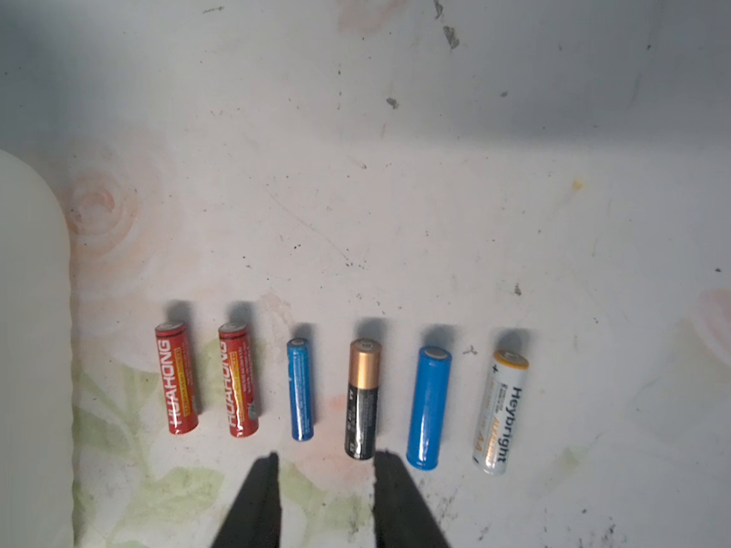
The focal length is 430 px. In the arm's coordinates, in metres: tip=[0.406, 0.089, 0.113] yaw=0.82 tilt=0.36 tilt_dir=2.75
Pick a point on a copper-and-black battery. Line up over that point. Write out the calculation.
Copper-and-black battery: at (367, 349)
Where the gripper would land: (343, 315)
Error right in the image ≈ 0.012 m
Error up in the image ≈ -0.010 m
Image right, in the arm's axes = (cos(yaw), sin(yaw)) = (cos(0.82), sin(0.82)) = (0.682, 0.731)
Image up, in the arm's axes = (-sin(yaw), cos(yaw)) = (-0.731, 0.682)
Move = error right * image right + error up * image up = 0.012 * (0.682, 0.731) + (-0.010) * (-0.731, 0.682) = (0.015, 0.002) m
New position = tip + move = (0.406, 0.089) + (0.015, 0.002) = (0.421, 0.091) m
Distance to move = sqrt(0.015^2 + 0.002^2) = 0.015 m
Lined up already (within 0.02 m)? 0.015 < 0.02, so yes
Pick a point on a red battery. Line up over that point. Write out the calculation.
Red battery: at (232, 333)
Where the gripper would land: (343, 315)
Error right in the image ≈ -0.048 m
Error up in the image ≈ -0.005 m
Image right, in the arm's axes = (cos(yaw), sin(yaw)) = (cos(0.82), sin(0.82)) = (0.682, 0.731)
Image up, in the arm's axes = (-sin(yaw), cos(yaw)) = (-0.731, 0.682)
Move = error right * image right + error up * image up = -0.048 * (0.682, 0.731) + (-0.005) * (-0.731, 0.682) = (-0.029, -0.038) m
New position = tip + move = (0.406, 0.089) + (-0.029, -0.038) = (0.377, 0.051) m
Distance to move = sqrt((-0.029)^2 + (-0.038)^2) = 0.048 m
Lined up already (within 0.02 m)? 0.048 >= 0.02, so no
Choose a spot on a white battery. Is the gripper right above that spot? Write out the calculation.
White battery: at (510, 367)
Where the gripper would land: (343, 315)
Error right in the image ≈ 0.070 m
Error up in the image ≈ -0.013 m
Image right, in the arm's axes = (cos(yaw), sin(yaw)) = (cos(0.82), sin(0.82)) = (0.682, 0.731)
Image up, in the arm's axes = (-sin(yaw), cos(yaw)) = (-0.731, 0.682)
Move = error right * image right + error up * image up = 0.070 * (0.682, 0.731) + (-0.013) * (-0.731, 0.682) = (0.057, 0.042) m
New position = tip + move = (0.406, 0.089) + (0.057, 0.042) = (0.463, 0.131) m
Distance to move = sqrt(0.057^2 + 0.042^2) = 0.071 m
Lined up (within 0.02 m)? 0.071 >= 0.02, so no
